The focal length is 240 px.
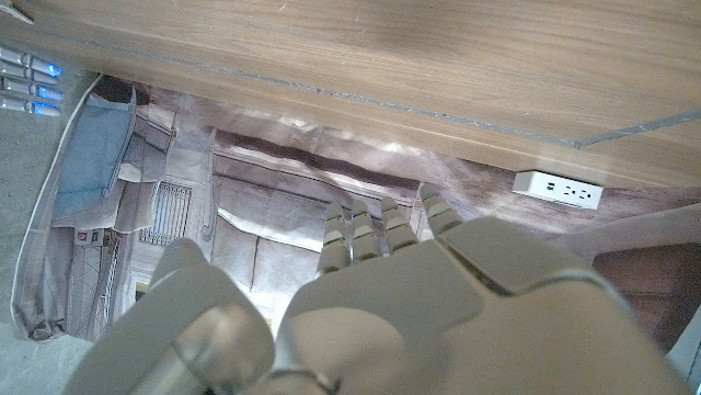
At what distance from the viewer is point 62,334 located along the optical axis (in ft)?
2.942

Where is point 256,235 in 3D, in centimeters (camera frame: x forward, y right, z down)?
(65.2, -23.6, 7.7)

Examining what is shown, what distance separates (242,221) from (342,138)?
1.116 feet

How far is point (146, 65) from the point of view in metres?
0.558

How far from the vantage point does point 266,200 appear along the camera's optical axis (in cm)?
65.5

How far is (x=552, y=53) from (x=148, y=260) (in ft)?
3.444

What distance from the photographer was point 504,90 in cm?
24.7

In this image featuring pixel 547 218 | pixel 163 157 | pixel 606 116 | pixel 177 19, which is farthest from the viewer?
pixel 163 157

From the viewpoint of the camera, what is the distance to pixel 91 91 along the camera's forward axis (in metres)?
0.839

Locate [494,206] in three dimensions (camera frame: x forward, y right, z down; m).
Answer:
(0.634, 0.388, 0.007)

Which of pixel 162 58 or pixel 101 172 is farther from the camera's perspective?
pixel 101 172

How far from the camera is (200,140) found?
770mm

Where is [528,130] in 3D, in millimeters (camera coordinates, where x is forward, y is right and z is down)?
(331, 249, -92)

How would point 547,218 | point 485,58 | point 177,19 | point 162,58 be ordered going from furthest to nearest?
point 547,218 → point 162,58 → point 177,19 → point 485,58

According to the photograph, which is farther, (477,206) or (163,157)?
(163,157)

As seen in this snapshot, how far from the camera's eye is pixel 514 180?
2.062 feet

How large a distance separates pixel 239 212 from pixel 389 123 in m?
0.448

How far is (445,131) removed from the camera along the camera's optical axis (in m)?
0.445

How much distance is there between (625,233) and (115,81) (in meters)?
1.526

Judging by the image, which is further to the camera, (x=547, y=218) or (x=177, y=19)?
(x=547, y=218)

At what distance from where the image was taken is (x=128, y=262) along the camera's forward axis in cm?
81.7

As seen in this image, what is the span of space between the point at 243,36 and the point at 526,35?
0.284 m

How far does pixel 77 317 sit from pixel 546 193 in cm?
150.5
